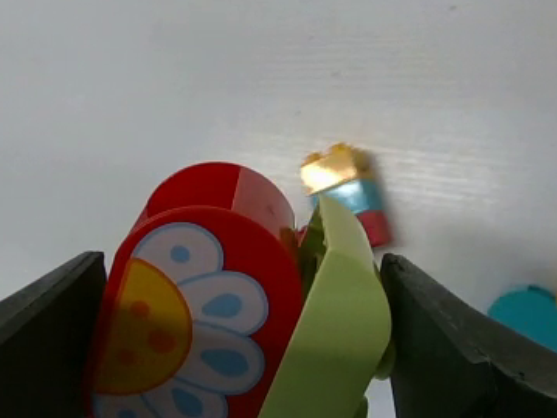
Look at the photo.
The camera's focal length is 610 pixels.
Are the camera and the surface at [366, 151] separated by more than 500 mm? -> No.
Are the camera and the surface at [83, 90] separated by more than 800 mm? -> No.
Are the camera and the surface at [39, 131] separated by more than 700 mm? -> No.
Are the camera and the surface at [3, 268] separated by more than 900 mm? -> No.
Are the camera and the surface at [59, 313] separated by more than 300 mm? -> No.
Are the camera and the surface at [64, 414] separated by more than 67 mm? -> Yes.
